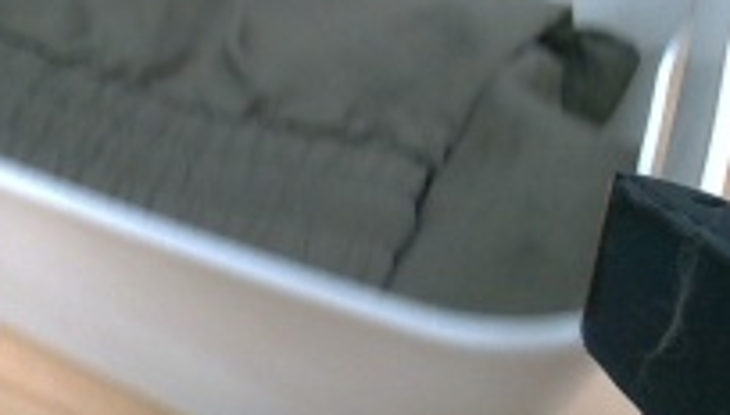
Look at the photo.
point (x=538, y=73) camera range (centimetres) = 23
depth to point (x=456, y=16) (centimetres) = 24
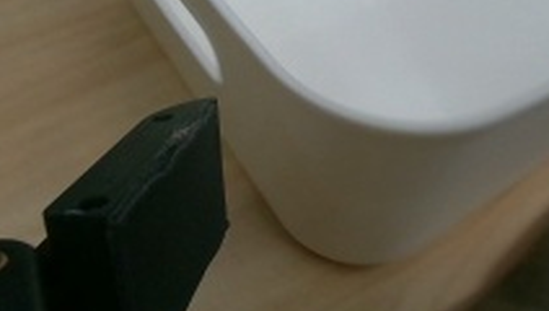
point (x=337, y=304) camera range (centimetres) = 18
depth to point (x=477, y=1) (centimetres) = 26
